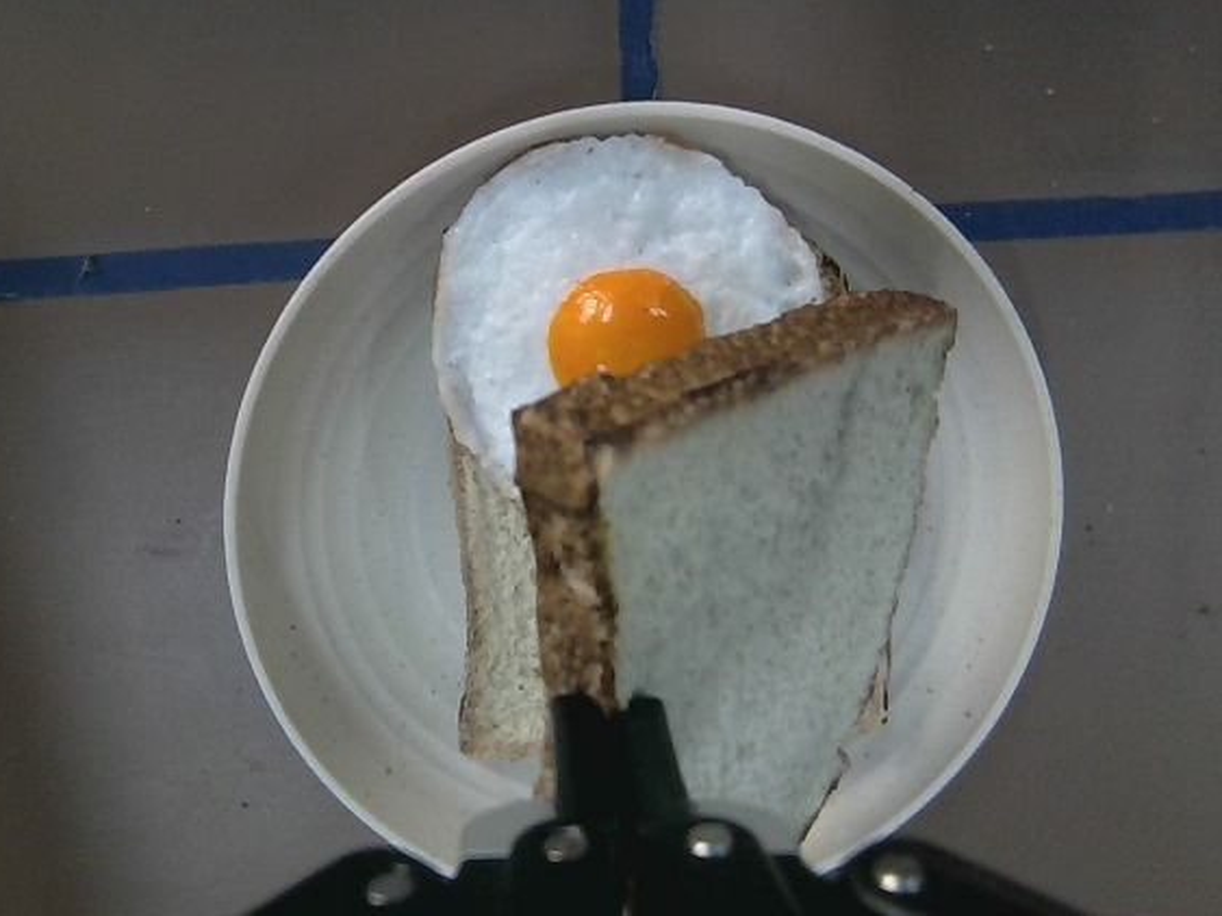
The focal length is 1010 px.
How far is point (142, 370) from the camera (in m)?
0.255
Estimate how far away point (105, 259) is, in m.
0.251
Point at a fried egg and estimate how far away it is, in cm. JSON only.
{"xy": [606, 252], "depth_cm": 22.6}
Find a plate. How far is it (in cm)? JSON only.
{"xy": [341, 548], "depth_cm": 25.3}
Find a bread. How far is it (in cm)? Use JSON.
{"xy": [723, 498], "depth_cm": 15.1}
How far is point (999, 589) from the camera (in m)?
0.248
